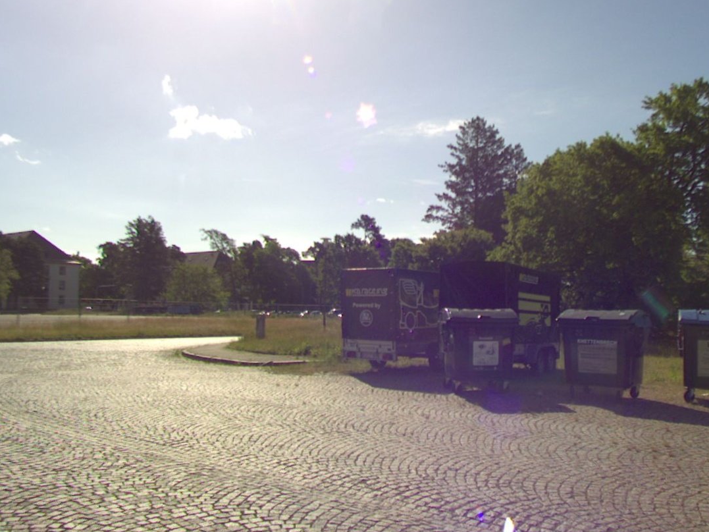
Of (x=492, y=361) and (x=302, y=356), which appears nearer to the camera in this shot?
(x=492, y=361)

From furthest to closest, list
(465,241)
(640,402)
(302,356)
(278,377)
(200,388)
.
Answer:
(465,241) → (302,356) → (278,377) → (200,388) → (640,402)

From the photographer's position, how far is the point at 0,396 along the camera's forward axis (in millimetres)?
11138

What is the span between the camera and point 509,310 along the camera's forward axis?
1137 centimetres

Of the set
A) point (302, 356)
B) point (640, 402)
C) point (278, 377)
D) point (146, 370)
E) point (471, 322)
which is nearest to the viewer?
point (640, 402)

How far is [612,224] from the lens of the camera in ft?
102

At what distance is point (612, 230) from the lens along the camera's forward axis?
31.7 metres

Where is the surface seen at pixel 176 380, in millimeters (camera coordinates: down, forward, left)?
(2217, 13144, 3499)

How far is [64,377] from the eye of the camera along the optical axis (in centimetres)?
1407

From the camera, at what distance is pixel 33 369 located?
644 inches

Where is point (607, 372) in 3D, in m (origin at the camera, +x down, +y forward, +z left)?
(1.64, 10.16, -4.02)

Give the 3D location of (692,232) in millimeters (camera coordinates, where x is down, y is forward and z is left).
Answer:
(-1859, 35883, -18944)

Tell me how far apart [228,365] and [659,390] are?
36.3ft

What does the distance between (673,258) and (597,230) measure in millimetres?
5035

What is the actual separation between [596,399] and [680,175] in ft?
92.0

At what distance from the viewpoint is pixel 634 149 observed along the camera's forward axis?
3160 cm

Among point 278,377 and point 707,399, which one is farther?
point 278,377

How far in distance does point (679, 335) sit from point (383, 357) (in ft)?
19.7

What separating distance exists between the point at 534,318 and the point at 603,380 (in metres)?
4.25

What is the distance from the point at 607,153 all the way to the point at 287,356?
19706 mm

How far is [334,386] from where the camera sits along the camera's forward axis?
41.0 ft

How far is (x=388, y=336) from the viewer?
1438 centimetres

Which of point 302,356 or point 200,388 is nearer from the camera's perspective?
point 200,388
